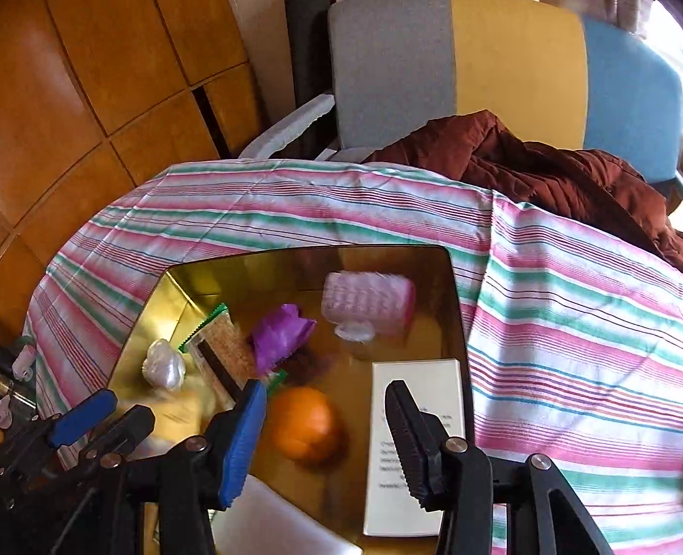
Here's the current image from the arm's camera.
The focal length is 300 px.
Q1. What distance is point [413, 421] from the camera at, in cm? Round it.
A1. 8 centimetres

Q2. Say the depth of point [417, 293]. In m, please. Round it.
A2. 0.24 metres

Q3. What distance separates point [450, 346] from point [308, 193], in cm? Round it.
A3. 29 centimetres

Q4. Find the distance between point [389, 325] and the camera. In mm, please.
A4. 210 millimetres

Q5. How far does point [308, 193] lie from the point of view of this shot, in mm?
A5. 392 millimetres

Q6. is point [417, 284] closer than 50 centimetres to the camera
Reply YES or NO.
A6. YES

